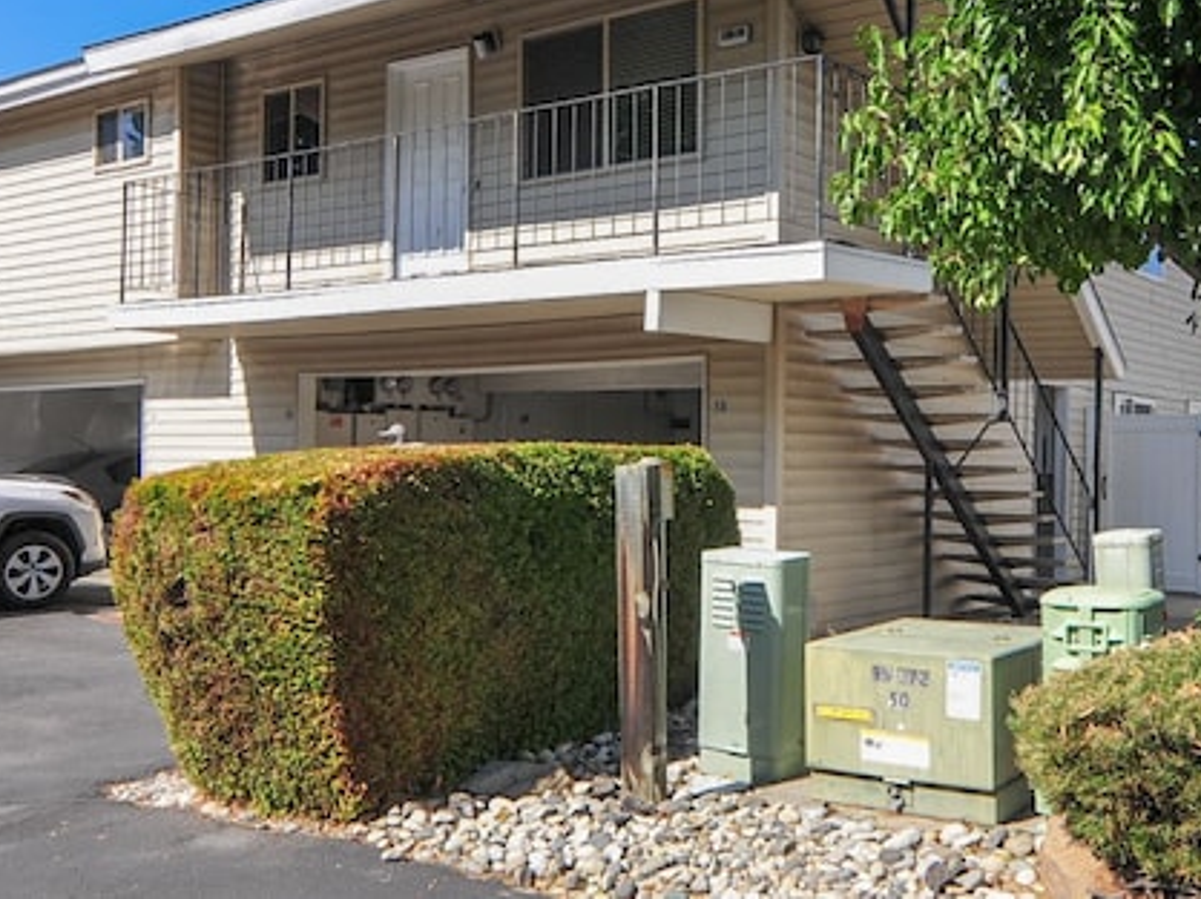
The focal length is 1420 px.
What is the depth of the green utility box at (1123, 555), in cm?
622.7
